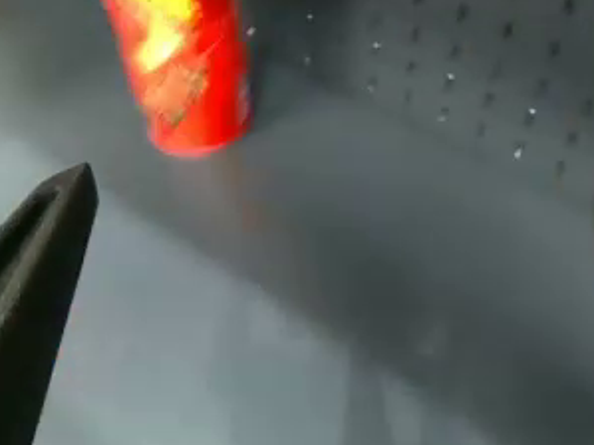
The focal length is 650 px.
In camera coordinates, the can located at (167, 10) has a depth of 31.7 cm.
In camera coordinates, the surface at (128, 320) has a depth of 36.2 cm.
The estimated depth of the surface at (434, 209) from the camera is 39.2 cm.
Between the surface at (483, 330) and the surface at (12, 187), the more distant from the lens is the surface at (12, 187).
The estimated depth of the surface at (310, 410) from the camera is 32.9 cm.
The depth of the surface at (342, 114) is 43.4 cm.
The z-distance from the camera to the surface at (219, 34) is 34.1 cm.
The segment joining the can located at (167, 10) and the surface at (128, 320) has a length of 16.8 cm.
